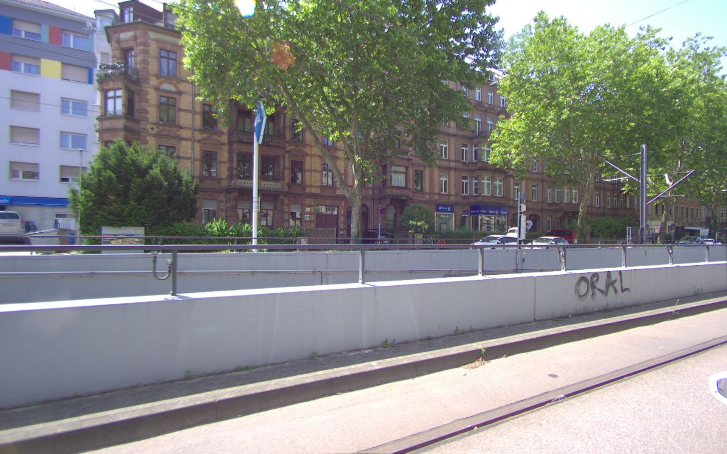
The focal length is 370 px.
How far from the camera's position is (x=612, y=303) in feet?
22.9

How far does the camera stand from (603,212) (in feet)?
167

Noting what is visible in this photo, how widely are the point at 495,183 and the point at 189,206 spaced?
33.6 meters

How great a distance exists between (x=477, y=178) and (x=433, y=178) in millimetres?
5488

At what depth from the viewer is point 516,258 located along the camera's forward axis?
1766cm

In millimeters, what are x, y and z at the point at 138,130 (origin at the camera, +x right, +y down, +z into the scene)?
(-16431, -6850, 26828)

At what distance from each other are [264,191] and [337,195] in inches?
269

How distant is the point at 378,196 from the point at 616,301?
3040 cm

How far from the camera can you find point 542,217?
50.3 metres

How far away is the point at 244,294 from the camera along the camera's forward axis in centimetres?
1131

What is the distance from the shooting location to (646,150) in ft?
93.0

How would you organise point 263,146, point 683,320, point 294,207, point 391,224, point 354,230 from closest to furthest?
point 683,320
point 354,230
point 263,146
point 294,207
point 391,224

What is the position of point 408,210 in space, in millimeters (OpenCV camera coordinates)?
(3900, -1677, 34419)

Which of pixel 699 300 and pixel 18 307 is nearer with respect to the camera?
pixel 699 300

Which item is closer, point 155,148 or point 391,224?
point 155,148

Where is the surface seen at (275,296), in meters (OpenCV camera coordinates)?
(-2.88, 2.01, 11.79)

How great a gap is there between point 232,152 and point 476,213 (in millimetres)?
26687

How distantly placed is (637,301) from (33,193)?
40597 millimetres

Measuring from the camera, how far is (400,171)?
37.4 meters

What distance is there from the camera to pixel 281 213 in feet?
105

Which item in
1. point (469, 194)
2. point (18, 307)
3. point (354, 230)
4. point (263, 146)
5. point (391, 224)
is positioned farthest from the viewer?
point (469, 194)

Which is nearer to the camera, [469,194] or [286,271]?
[286,271]

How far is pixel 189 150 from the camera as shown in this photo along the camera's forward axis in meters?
28.5
